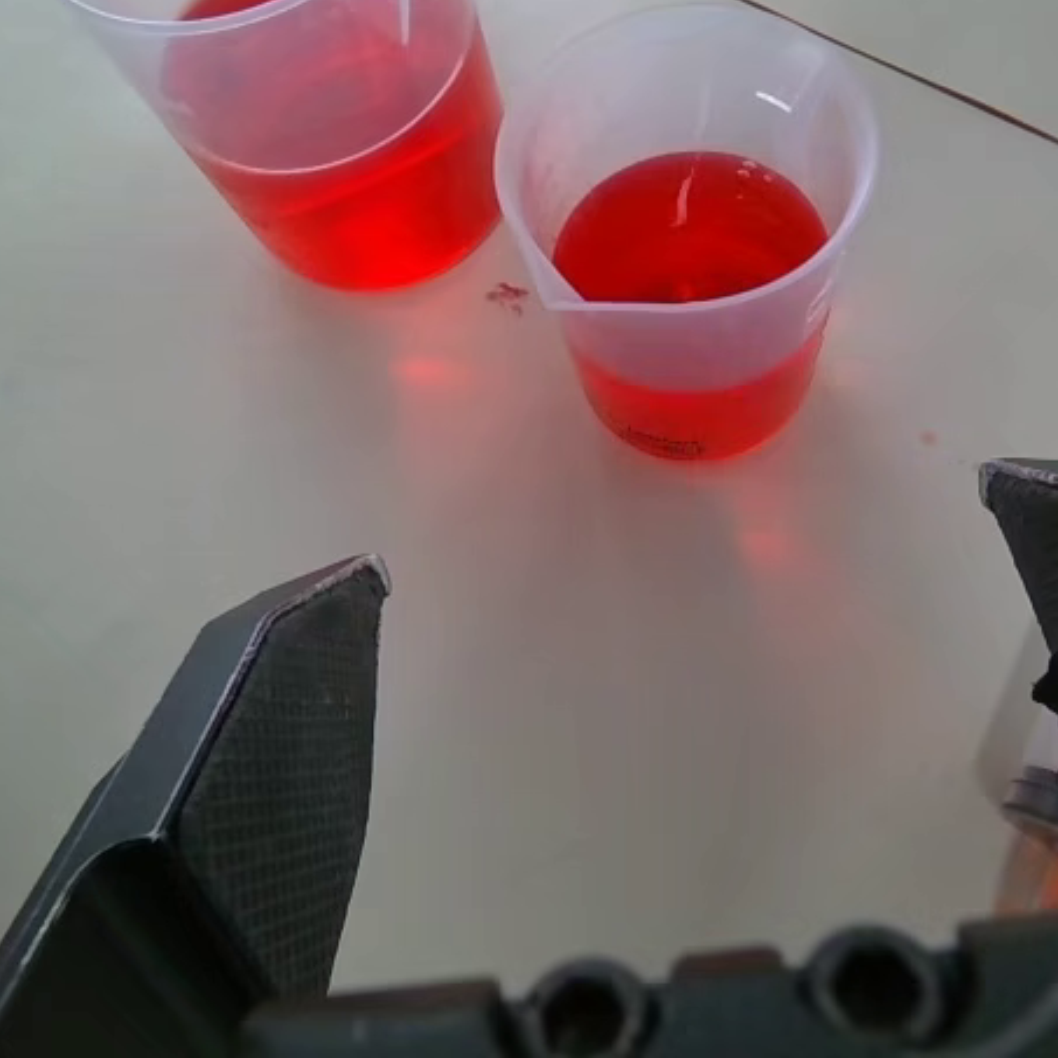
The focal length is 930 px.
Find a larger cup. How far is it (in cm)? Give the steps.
Pixel: (701, 379)
Endpoints: (495, 166), (836, 274)
Apparent span = sqrt((836 - 495)^2 + (274 - 166)^2) = 358 px
Physical span: about 7.3 cm
Distance from the camera = focal length * physical span / apparent span = 930 * 7.3 / 358 = 19.0 cm
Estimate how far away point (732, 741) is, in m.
0.224
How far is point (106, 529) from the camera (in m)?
0.257
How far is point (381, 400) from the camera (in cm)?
26.3
